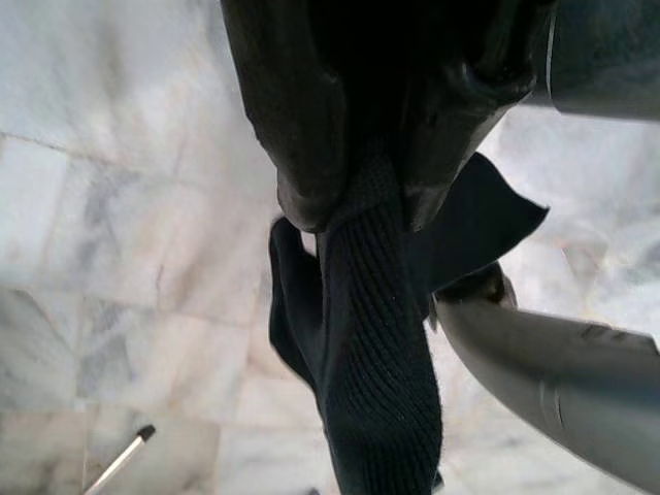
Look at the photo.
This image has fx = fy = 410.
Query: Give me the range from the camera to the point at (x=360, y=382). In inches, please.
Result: 2.6 in
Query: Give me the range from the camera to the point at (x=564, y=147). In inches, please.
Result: 30.3 in
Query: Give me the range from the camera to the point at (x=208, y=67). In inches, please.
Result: 27.4 in
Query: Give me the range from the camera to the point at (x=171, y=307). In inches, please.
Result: 33.4 in
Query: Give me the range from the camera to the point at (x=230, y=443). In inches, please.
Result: 38.3 in
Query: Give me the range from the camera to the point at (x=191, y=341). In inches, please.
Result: 34.5 in
